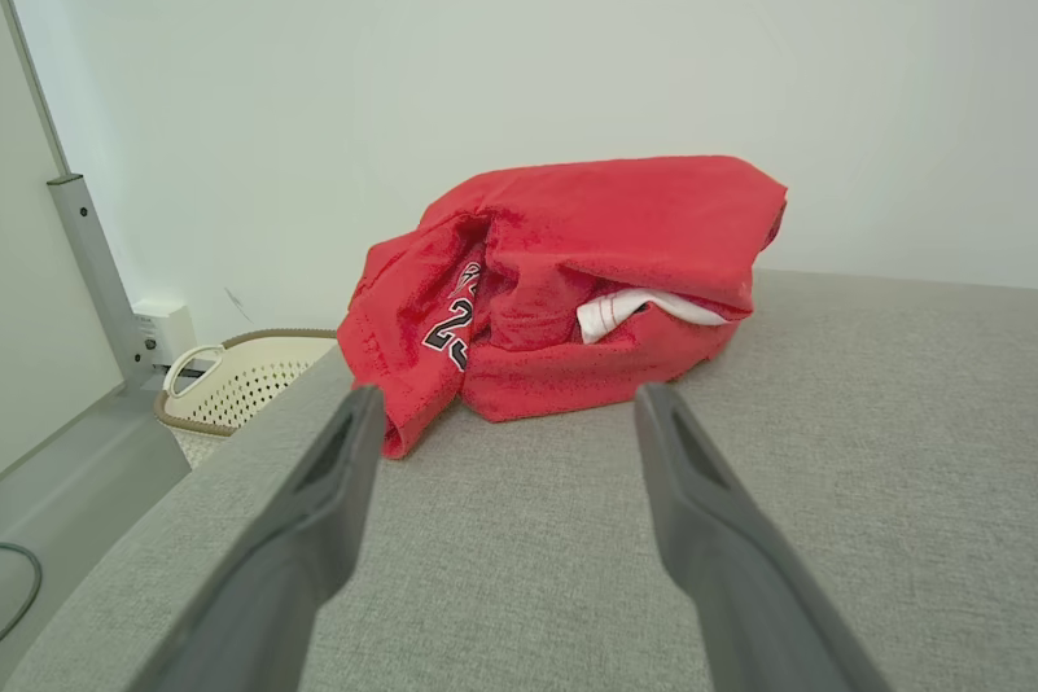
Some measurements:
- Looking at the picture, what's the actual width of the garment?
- around 13.1 centimeters
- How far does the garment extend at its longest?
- around 21.4 centimeters
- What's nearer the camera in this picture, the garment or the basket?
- the garment
